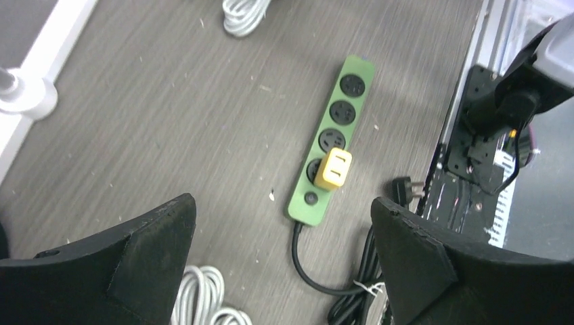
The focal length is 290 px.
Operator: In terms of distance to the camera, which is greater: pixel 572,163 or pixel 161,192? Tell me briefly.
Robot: Given pixel 572,163 and pixel 161,192, the farther one from the lens is pixel 572,163.
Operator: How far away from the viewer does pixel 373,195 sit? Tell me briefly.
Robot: Pixel 373,195 has a depth from the camera of 40.4 cm.
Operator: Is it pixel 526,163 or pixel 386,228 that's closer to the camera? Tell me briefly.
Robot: Measured from the camera, the closer of pixel 526,163 and pixel 386,228 is pixel 386,228.
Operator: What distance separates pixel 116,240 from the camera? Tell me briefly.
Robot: In camera coordinates, pixel 116,240 has a depth of 8.4 cm.
